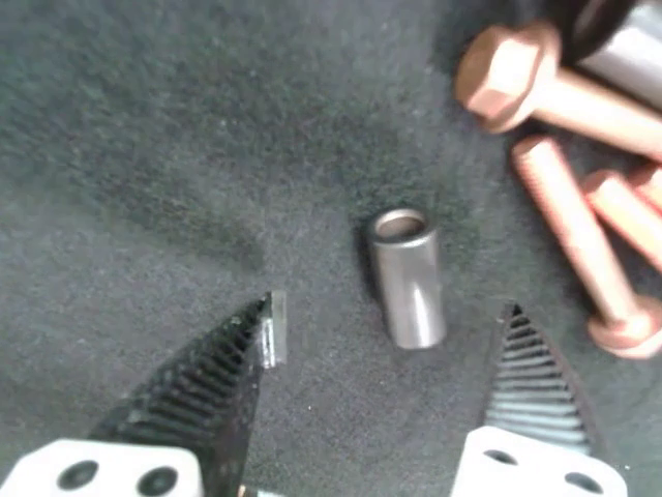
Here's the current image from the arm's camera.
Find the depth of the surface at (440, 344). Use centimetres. 16.6 centimetres
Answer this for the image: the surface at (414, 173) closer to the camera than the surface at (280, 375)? yes
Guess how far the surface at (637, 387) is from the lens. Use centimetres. 17.2 centimetres
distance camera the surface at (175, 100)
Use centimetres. 12.5 centimetres
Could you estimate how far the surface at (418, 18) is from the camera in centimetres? 11.3 centimetres
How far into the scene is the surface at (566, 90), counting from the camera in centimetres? 10.9 centimetres
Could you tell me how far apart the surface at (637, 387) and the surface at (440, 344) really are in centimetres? 7.6 centimetres
